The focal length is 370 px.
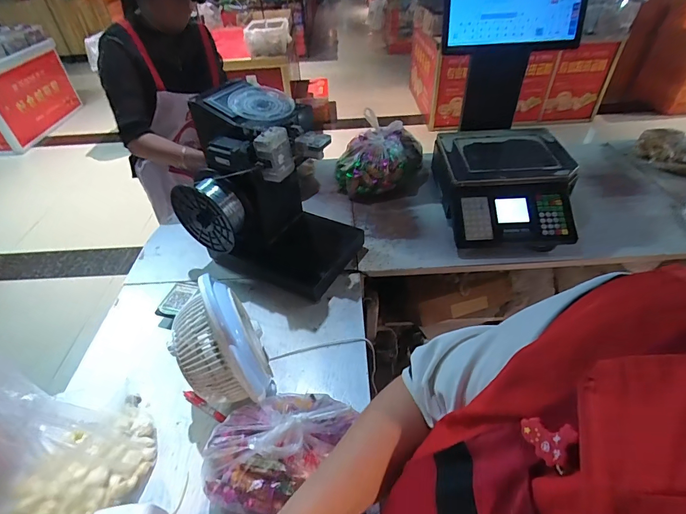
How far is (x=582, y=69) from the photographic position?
2.325m

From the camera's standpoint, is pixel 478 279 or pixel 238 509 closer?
pixel 238 509

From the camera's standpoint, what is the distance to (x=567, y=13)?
887 millimetres

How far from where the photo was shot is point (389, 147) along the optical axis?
118.4 centimetres

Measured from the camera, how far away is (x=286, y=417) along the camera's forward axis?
1.835 ft

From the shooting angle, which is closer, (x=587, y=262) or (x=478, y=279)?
(x=587, y=262)

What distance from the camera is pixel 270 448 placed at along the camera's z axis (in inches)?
20.37

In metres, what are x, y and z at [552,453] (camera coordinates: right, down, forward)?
(0.121, 0.113, 0.216)

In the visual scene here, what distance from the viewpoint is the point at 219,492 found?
544 mm

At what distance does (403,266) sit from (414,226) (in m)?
0.176

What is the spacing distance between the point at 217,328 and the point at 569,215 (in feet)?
2.903

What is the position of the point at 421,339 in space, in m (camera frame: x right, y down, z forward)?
(0.281, 0.298, 1.346)

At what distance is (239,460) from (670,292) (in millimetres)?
560

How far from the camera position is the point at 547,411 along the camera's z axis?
22.9cm

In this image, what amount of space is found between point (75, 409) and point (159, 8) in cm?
98.0

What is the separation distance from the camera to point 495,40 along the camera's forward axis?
0.922 m

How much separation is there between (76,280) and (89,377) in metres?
1.612

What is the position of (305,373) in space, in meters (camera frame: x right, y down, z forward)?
(-0.077, 0.240, 0.772)

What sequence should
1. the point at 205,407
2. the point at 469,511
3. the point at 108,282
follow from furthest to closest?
the point at 108,282 > the point at 205,407 > the point at 469,511

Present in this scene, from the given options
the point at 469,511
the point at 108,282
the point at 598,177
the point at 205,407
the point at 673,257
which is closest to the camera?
the point at 469,511

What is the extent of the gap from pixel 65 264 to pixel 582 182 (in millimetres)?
2630

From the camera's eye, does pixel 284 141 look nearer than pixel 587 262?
Yes

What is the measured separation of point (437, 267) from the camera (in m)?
0.981
